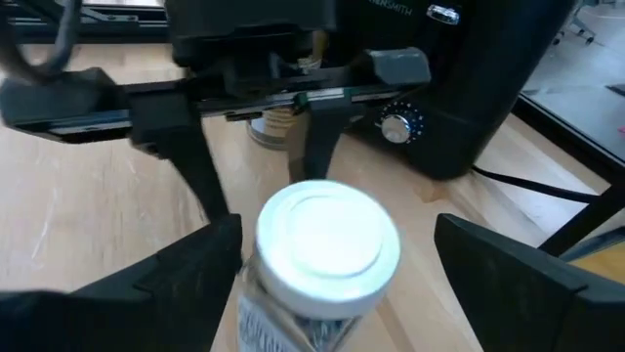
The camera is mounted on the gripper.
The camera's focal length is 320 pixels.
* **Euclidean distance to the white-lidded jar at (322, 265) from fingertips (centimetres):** 2.3
